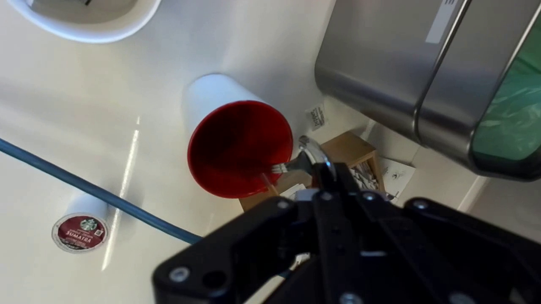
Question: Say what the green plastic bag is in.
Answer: The green plastic bag is in the silver metal bin.

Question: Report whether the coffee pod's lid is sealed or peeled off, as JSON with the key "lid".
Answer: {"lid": "sealed"}

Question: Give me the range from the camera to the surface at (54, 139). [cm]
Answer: Around 30.6 cm

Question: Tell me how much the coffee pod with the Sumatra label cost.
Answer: I can't tell from the photo what the coffee pod cost.

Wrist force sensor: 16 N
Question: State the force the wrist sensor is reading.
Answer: 16 N

